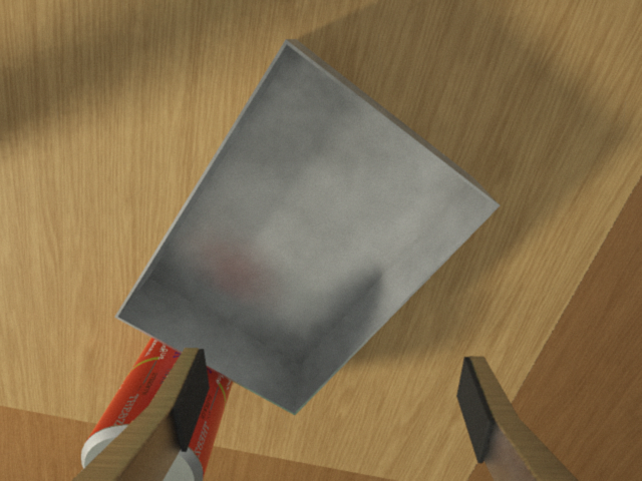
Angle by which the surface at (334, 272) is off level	0 deg
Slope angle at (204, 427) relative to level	90 deg
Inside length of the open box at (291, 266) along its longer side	19.9 centimetres
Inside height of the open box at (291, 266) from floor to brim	5.0 centimetres
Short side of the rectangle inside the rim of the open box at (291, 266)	14.0 centimetres
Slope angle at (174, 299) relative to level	89 deg
